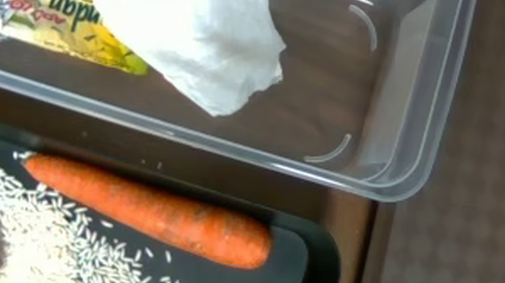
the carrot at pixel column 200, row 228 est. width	0.022 m.
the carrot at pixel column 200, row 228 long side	0.128 m.
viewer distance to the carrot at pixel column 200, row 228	0.283 m.
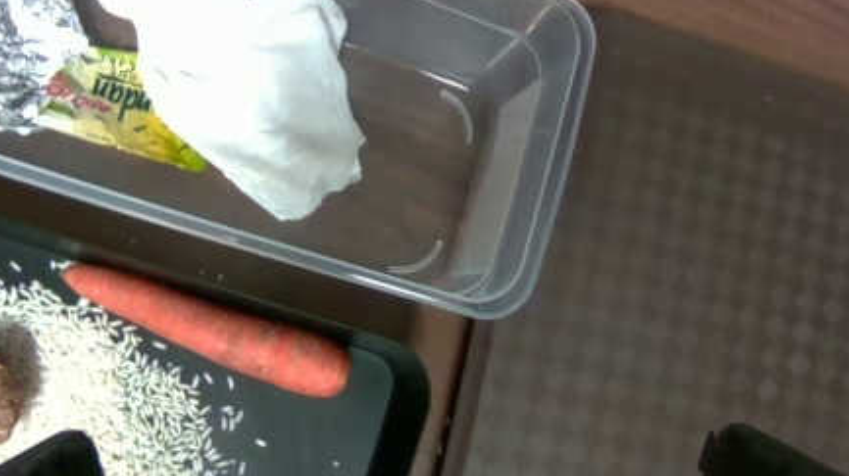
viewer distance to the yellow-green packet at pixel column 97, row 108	0.290 m.
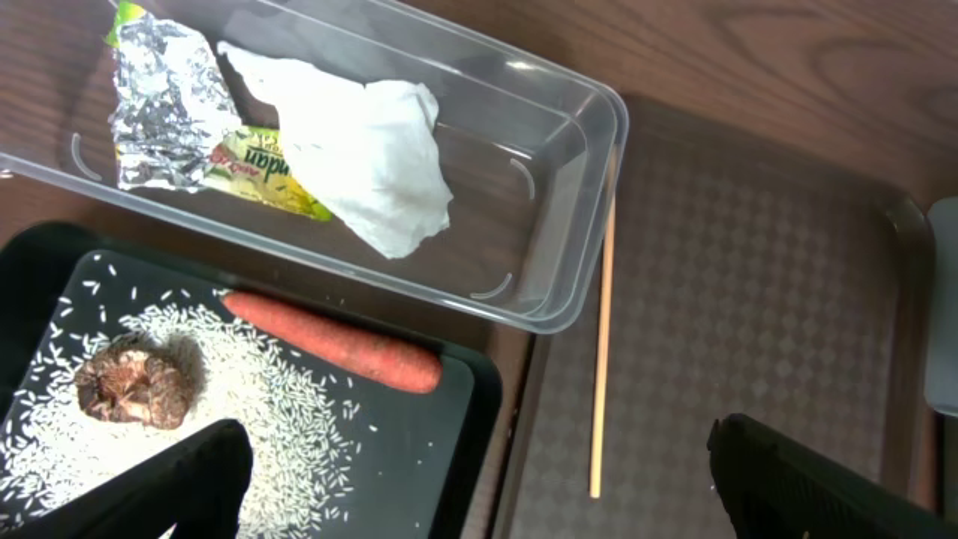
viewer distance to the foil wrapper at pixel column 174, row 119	0.281 m.
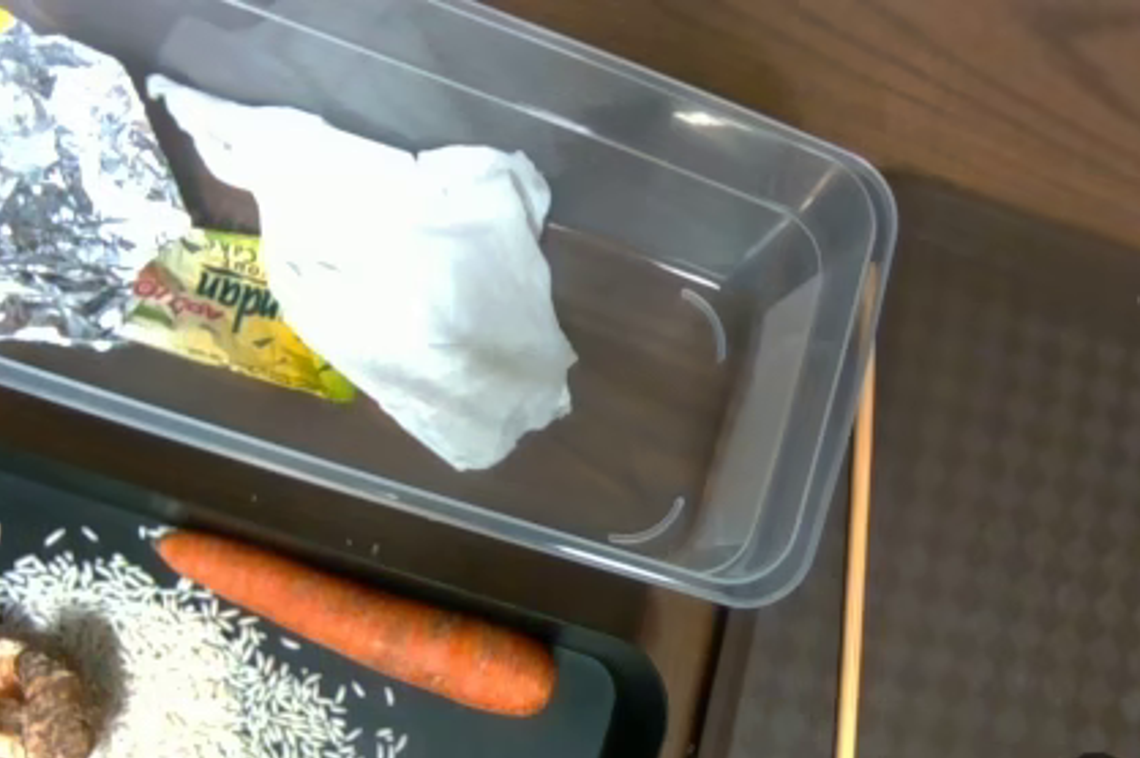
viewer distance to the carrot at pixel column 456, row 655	0.284 m.
